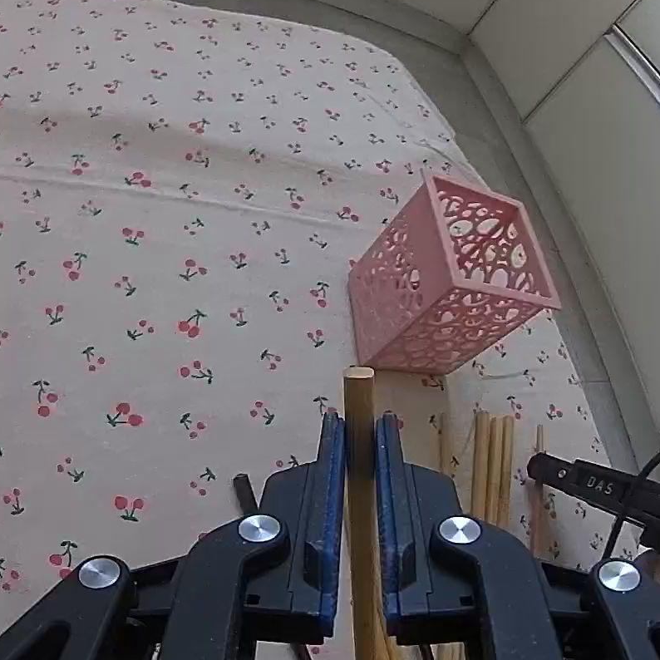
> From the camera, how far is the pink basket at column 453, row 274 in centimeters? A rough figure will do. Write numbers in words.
twenty-four centimetres
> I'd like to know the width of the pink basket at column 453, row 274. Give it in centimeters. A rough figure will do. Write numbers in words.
twelve centimetres
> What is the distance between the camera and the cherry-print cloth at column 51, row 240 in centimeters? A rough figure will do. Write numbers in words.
twenty-five centimetres
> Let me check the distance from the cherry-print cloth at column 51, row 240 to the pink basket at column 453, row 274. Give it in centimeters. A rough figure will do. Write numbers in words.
twenty-two centimetres
